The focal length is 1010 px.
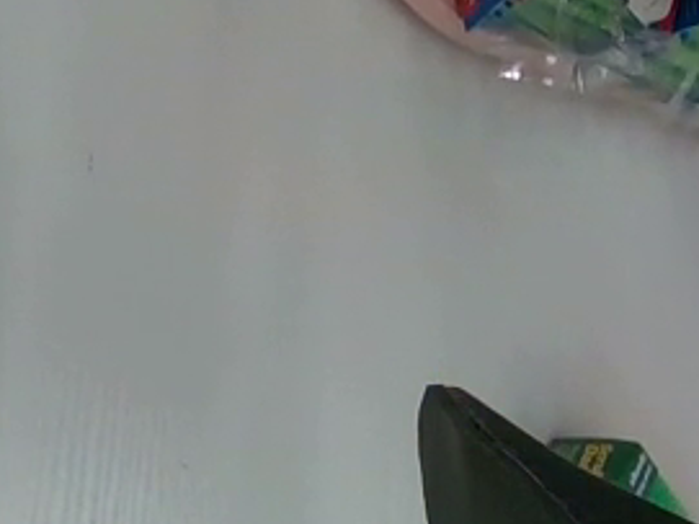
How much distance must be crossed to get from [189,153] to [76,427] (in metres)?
0.114

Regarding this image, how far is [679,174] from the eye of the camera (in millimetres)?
569

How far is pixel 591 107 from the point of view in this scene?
0.533m

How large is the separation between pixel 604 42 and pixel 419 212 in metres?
0.102

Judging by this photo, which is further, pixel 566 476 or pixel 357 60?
pixel 357 60

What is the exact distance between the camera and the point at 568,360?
50.0cm

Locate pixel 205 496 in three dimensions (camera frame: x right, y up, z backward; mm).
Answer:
(-54, -88, -374)

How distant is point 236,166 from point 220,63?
0.137ft

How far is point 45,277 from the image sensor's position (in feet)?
1.134

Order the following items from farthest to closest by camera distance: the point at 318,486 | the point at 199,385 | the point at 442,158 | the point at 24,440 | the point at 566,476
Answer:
the point at 442,158, the point at 318,486, the point at 199,385, the point at 24,440, the point at 566,476

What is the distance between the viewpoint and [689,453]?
0.546 m

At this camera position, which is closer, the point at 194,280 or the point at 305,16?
the point at 194,280

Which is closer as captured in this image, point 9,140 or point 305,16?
point 9,140

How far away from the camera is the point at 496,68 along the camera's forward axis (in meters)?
0.494

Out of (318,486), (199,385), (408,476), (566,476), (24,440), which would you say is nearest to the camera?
(566,476)

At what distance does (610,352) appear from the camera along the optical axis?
0.519 metres

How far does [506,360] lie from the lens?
47.7cm

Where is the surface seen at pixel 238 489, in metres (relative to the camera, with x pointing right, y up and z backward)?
(-0.043, -0.087, -0.383)

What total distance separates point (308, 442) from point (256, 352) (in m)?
0.043

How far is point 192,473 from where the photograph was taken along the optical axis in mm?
372

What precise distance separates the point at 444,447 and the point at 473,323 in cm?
33.2

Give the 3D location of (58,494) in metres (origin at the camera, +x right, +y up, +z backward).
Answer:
(-0.101, -0.081, -0.339)

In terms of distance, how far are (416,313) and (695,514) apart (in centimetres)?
20.5
